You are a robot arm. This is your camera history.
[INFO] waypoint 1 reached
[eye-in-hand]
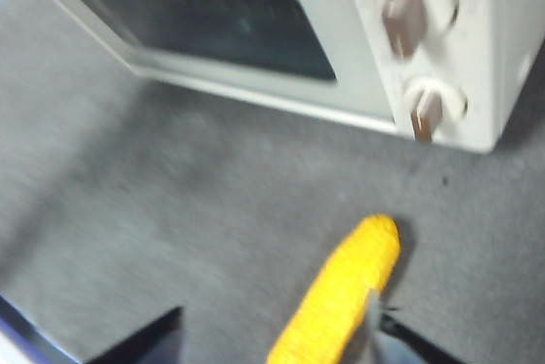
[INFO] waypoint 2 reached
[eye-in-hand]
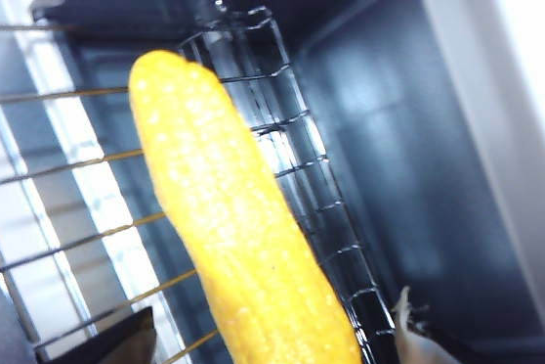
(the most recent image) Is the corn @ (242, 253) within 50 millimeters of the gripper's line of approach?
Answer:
Yes.
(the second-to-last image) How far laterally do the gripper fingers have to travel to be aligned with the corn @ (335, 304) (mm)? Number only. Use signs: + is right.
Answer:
+37
